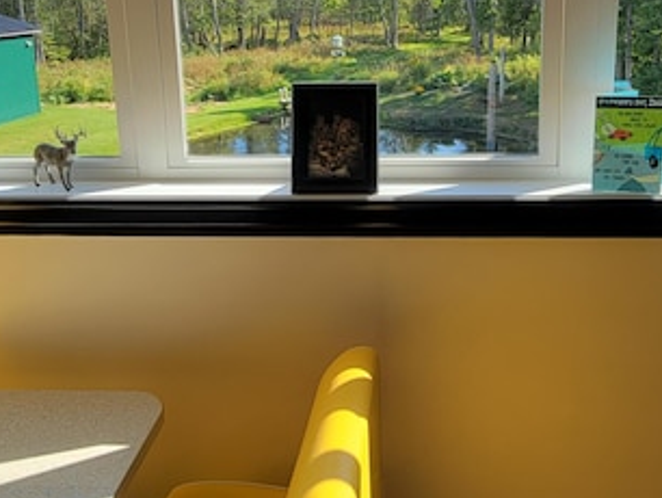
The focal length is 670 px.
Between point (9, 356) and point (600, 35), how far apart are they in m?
1.43

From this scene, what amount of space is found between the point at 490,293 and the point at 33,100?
3.61 ft

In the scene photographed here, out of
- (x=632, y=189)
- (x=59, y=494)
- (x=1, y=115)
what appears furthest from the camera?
(x=1, y=115)

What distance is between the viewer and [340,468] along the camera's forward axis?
88 cm

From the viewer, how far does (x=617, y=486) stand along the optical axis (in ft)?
4.99

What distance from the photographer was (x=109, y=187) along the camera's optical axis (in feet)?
4.90

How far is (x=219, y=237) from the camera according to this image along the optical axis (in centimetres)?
140

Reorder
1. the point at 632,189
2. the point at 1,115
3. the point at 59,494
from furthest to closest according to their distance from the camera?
the point at 1,115
the point at 632,189
the point at 59,494

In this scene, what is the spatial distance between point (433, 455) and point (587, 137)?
2.51 ft

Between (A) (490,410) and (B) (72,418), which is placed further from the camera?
(A) (490,410)

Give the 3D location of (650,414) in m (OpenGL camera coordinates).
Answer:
(0.67, -0.34, -1.45)

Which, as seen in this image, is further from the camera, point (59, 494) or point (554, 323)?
point (554, 323)

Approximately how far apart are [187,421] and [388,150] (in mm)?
740

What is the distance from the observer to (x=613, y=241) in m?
1.32

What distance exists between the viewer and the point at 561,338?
1410 mm

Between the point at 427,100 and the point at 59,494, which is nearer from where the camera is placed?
the point at 59,494

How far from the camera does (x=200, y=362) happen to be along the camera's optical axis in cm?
151

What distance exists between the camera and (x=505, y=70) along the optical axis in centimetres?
139

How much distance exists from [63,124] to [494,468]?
4.01ft

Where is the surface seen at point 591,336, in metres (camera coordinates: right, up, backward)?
(0.54, -0.17, -1.40)

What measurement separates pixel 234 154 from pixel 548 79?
2.34 feet

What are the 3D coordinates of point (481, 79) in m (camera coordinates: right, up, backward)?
(0.33, 0.37, -1.41)

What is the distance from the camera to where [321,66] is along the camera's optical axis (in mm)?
1436
